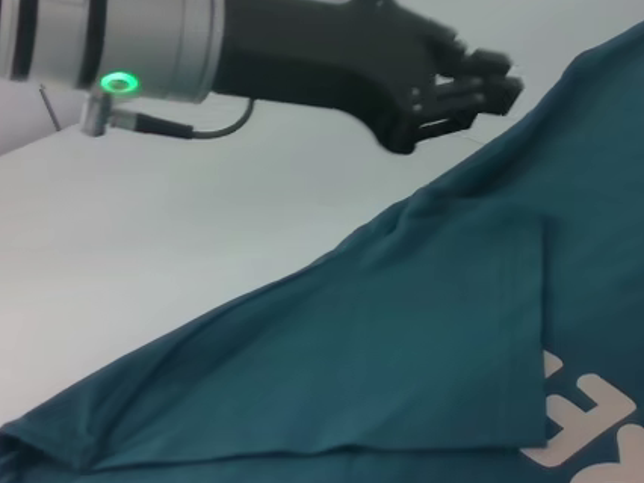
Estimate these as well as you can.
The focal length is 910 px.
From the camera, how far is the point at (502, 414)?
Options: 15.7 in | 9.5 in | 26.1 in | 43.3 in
15.7 in
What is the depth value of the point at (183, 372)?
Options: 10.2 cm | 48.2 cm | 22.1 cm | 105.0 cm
48.2 cm
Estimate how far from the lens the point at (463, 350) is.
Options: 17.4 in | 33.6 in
17.4 in
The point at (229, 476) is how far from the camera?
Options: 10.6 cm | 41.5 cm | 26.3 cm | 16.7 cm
41.5 cm
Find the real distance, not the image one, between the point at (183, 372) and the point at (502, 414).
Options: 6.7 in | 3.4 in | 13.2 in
6.7 in
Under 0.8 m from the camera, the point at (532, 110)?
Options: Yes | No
Yes
